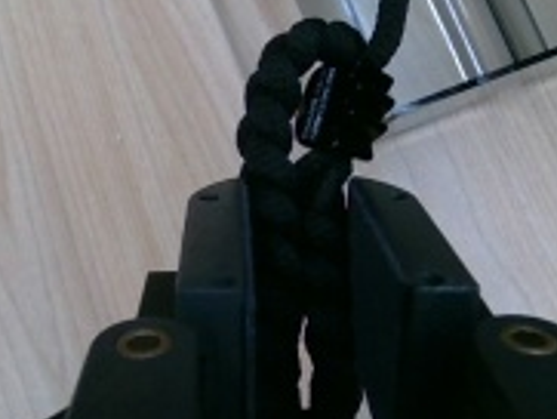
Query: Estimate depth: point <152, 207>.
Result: Roughly 0.198 meters.
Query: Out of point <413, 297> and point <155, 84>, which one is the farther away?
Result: Point <155, 84> sits farther back.
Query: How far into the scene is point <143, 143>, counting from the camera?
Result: I'd say 0.200 meters.
